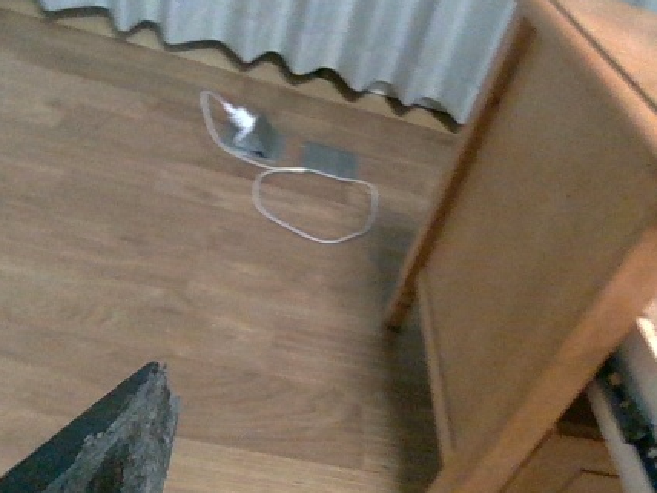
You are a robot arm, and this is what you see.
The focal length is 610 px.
Q: Work out how far the spot at (57,99) is from the camera's viewpoint. Give it in centimetres. Format: JSON
A: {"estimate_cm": 127.1}
Q: Work out how far the spot at (270,363) is from the camera's viewpoint. Give it in centimetres. Format: JSON
A: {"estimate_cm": 84.2}
Q: Work out how far the spot at (298,271) is from the camera's viewpoint. Give it in centimetres. Format: JSON
A: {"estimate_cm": 102.1}
Q: Work out how far the spot at (186,429) is from the camera's viewpoint. Give it in centimetres. Format: JSON
A: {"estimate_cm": 72.7}
Q: Work out how far the spot at (88,312) is from the camera's viewpoint. Give it in centimetres. Format: JSON
A: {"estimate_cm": 83.5}
Q: Work out how far the spot at (379,22) is from the camera's viewpoint. Give it in centimetres. Format: JSON
A: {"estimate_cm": 157.3}
